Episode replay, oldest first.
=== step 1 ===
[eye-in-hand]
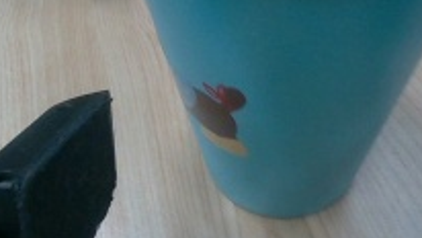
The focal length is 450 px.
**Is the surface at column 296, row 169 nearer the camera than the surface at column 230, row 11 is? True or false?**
False

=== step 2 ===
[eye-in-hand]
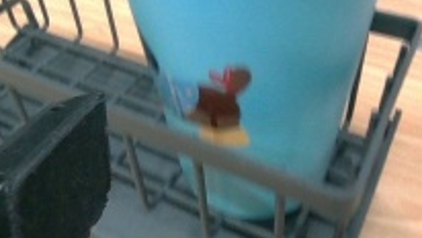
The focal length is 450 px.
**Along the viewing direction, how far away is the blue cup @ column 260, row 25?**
10.2 cm

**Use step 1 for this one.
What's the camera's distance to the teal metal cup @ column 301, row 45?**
8.0 cm

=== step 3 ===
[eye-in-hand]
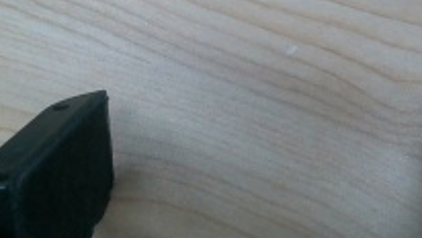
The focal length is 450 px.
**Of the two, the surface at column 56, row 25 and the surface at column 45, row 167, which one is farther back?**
The surface at column 56, row 25

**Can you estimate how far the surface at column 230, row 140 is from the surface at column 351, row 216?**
3.3 cm

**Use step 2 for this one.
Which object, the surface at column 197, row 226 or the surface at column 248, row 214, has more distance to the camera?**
The surface at column 197, row 226

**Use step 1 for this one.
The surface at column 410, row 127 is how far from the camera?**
17.6 cm

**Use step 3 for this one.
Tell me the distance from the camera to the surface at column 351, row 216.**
9.8 cm

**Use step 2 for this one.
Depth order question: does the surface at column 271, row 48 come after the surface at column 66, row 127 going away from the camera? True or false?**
True

